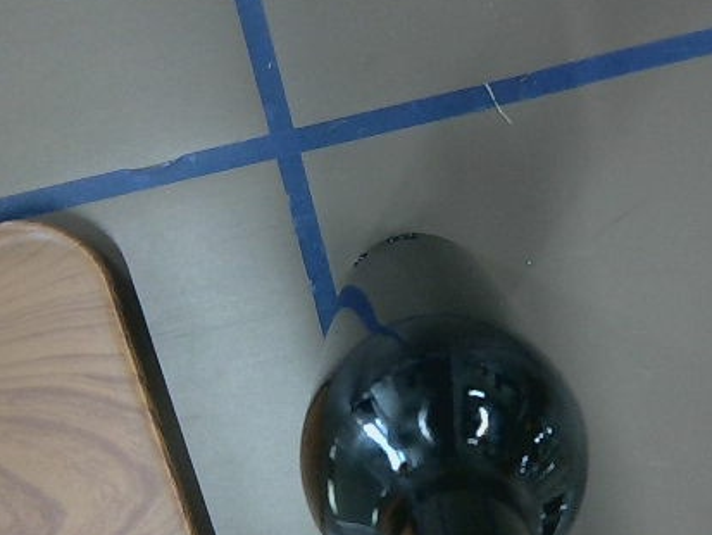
Prompt: what is distance of pixel 137,518 to the camera
A rough figure will do.
Response: 14 inches.

Prompt: Where along the depth axis is pixel 687,380, counting from the camera? A rough figure will do.
Response: Somewhere near 14 inches.

Prompt: Tell me the distance between the tray at 0,463 and pixel 678,14. A rough figure will do. Not visible? Then just say absent.
Response: 14 inches or so.

Prompt: Depth reading at the bottle at 447,428? A rough figure will do. Not visible? Then just say absent.
Response: Around 7 inches.

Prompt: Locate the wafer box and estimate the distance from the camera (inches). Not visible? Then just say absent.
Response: absent

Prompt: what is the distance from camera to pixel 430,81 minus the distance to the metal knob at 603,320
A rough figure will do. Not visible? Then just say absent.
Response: absent

